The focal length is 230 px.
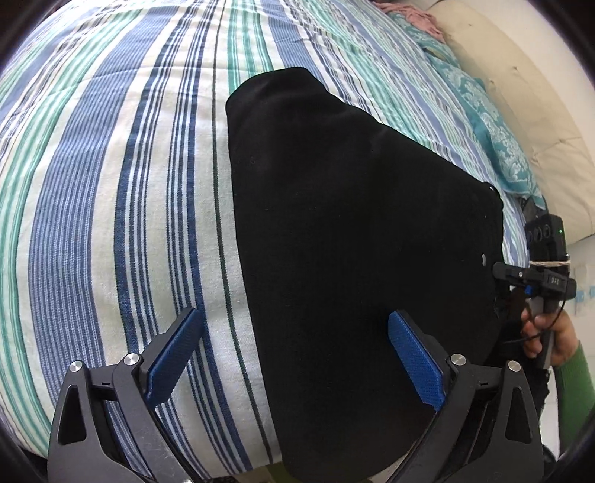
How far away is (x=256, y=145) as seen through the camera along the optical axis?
116mm

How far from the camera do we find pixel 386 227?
0.419 ft

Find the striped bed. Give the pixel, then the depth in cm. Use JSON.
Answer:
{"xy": [112, 186], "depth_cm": 9.8}

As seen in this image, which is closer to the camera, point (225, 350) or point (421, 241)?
point (225, 350)

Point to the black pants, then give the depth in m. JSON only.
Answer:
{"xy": [357, 242], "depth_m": 0.119}

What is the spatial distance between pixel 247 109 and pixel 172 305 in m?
0.119

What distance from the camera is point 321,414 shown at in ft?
0.310

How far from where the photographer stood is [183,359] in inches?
3.20

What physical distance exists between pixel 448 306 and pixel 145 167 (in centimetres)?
22.0

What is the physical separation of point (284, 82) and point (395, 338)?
0.167 m

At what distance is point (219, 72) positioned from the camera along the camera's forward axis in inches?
6.27

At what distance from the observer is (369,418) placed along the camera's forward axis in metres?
0.100

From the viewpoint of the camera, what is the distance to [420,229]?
0.449 ft

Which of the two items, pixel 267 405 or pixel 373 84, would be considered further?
pixel 373 84

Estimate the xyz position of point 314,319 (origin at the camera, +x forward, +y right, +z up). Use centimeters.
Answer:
(10.5, 1.0, -3.5)

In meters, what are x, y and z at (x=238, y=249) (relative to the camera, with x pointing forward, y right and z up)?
(0.116, -0.029, -0.002)

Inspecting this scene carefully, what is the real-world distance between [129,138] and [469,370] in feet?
0.693

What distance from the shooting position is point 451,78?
1.814ft

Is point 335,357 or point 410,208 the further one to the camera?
point 410,208

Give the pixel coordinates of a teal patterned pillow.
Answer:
(495, 130)

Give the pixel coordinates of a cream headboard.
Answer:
[539, 93]
